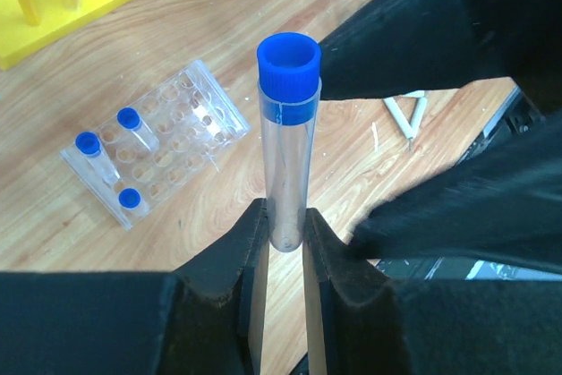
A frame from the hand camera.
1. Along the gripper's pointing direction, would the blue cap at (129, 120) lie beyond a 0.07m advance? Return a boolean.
true
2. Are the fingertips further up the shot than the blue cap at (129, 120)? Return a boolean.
false
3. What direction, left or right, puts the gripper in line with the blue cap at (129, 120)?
left
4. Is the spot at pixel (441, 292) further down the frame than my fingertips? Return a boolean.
true
